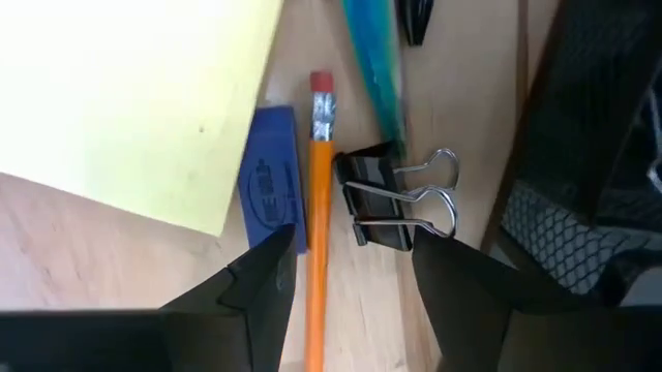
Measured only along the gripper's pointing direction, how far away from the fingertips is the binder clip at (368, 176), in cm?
Approx. 0.9 centimetres.
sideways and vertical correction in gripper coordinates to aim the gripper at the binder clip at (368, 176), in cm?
Right: 0.2 centimetres; up: 2.0 centimetres.
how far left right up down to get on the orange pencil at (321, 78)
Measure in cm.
Left: 1.4 centimetres; up: 5.1 centimetres.
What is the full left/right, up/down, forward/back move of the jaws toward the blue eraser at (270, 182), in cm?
Left: 3.0 centimetres; up: 1.8 centimetres; forward: 0.8 centimetres.
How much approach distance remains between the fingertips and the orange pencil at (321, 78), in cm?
Approx. 1.3 centimetres.
